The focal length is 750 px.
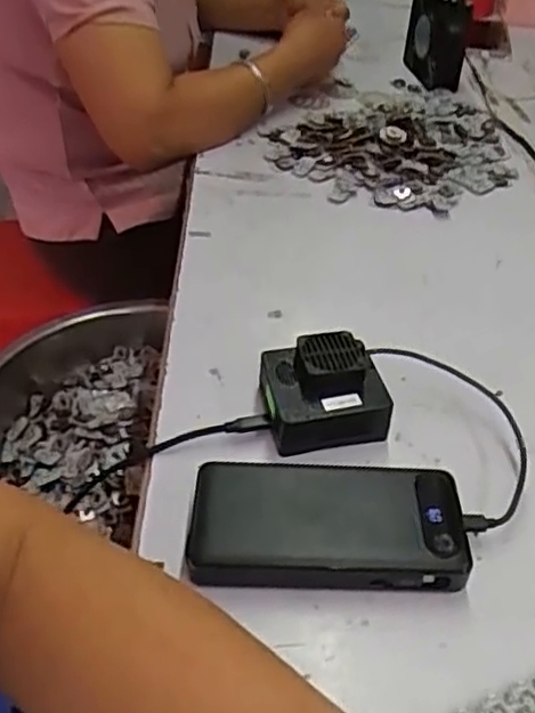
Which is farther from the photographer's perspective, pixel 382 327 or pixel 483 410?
pixel 382 327

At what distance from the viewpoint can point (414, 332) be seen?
612 millimetres

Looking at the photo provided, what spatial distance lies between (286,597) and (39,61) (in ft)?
2.135

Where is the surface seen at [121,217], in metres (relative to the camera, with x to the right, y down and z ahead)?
(-0.191, -0.183, 0.980)

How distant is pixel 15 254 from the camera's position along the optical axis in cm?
110.5

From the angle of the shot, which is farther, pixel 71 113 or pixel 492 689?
pixel 71 113

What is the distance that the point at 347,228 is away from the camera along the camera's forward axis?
0.728 meters

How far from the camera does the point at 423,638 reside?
405 mm

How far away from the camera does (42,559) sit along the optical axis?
1.012 feet

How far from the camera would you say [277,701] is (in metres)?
0.288

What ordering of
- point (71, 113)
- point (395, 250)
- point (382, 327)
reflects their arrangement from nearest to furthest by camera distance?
1. point (382, 327)
2. point (395, 250)
3. point (71, 113)

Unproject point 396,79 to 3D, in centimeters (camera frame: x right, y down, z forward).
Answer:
(18.6, -40.0, 104.8)

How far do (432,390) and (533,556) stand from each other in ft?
0.462

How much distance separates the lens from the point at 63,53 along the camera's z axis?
0.790m

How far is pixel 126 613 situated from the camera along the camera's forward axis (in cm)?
29.8

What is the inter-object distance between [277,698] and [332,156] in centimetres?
63.8

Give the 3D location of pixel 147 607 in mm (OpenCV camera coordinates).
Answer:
(-47, 99, 304)

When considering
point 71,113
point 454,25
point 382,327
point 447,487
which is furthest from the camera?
point 454,25

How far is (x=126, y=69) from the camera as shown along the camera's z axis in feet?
2.611

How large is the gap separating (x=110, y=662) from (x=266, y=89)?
2.330ft

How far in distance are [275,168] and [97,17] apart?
233 millimetres

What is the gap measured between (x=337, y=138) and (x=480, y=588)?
562 mm

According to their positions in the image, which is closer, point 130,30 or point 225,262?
point 225,262
